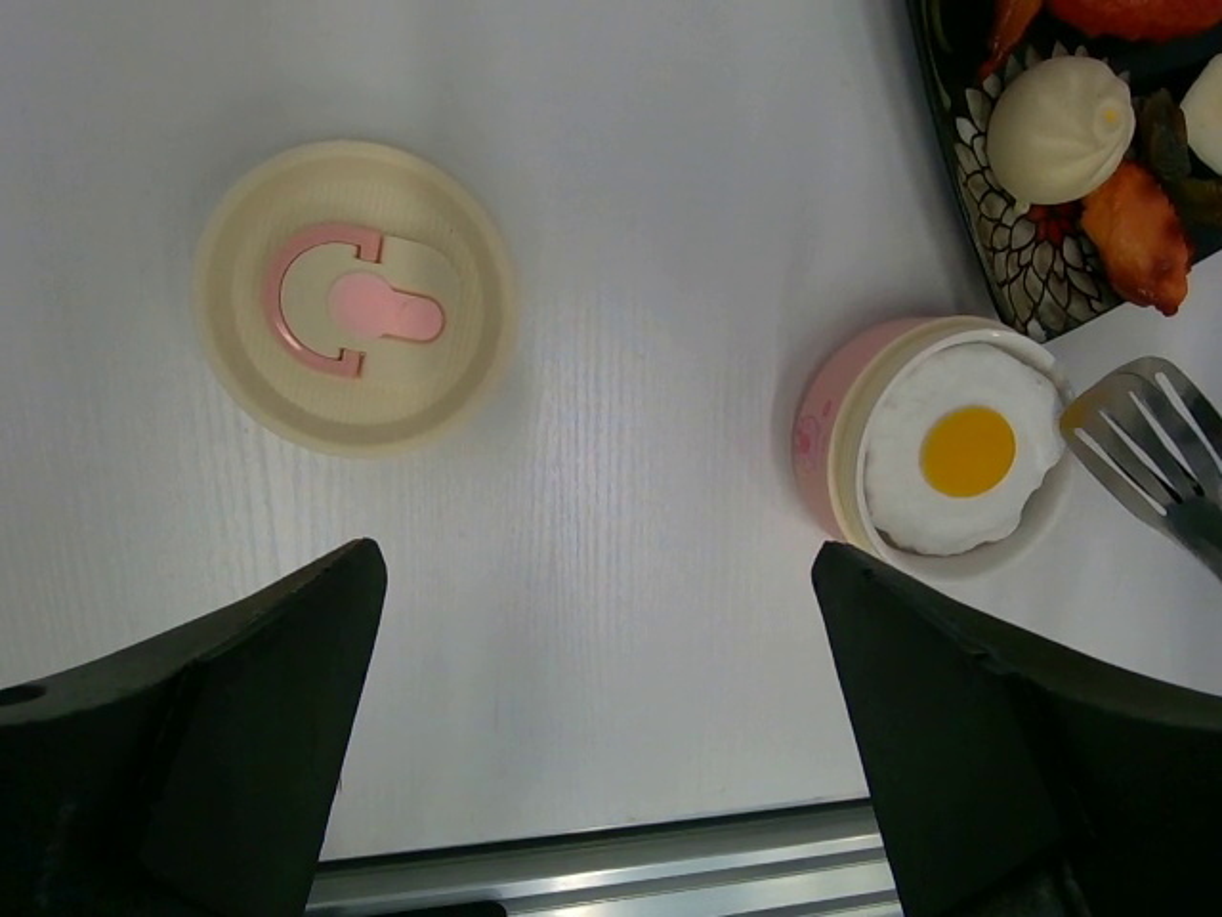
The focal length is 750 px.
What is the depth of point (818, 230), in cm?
32.6
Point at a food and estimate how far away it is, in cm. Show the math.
Position in the image: (1131, 218)
Edges: (1109, 179), (1176, 313)
Apparent span = √((1176 − 1109)² + (313 − 179)²) = 150 px
Actual span ≈ 6.7 cm
Depth = focal length × actual span ÷ apparent span = 750 × 6.7 ÷ 150 = 33.5 cm
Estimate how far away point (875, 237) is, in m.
0.332
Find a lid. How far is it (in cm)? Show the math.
Position in the image: (358, 306)
Edges: (238, 183), (462, 407)
Apparent span = √((462 − 238)² + (407 − 183)²) = 317 px
Actual span ≈ 11.0 cm
Depth = focal length × actual span ÷ apparent span = 750 × 11.0 ÷ 317 = 26.0 cm
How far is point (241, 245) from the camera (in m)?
0.260
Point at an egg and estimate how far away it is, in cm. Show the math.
Position in the image: (961, 438)
Edges: (897, 544), (1014, 358)
Apparent span = √((1014 − 897)² + (544 − 358)²) = 220 px
Actual span ≈ 9.0 cm
Depth = focal length × actual span ÷ apparent span = 750 × 9.0 ÷ 220 = 30.7 cm
